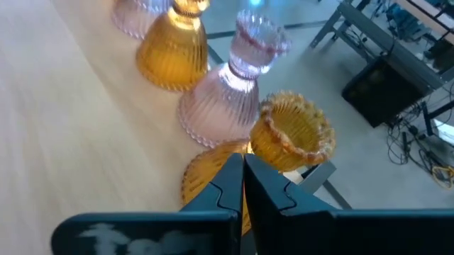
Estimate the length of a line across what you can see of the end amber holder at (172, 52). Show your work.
Physical size ≈ 5.8 cm
Opposite edges: (141, 44), (207, 45)
Size in the image = √((207 − 141)² + (45 − 44)²) = 66 px
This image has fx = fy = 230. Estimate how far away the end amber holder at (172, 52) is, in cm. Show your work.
Distance = focal length × physical size ÷ size in the image = 230 × 5.8 ÷ 66 = 20.2 cm
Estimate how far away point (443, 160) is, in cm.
226.2
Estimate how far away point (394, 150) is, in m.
2.083
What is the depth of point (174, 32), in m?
0.187
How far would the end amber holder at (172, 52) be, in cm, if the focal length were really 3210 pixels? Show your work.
Distance = focal length × physical size ÷ size in the image = 3210 × 5.8 ÷ 66 = 282.1 cm
